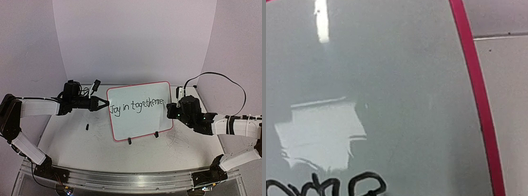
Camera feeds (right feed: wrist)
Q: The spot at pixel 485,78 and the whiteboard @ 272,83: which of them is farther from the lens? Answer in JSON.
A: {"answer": "spot at pixel 485,78"}
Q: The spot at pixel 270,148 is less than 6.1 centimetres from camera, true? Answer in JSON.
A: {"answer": false}
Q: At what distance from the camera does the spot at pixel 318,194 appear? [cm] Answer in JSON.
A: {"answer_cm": 15.1}
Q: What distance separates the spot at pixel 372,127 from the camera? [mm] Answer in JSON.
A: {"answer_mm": 148}
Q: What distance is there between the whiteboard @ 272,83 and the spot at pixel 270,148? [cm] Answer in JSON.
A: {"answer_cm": 3.2}
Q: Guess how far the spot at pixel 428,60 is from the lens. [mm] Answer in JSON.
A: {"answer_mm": 145}
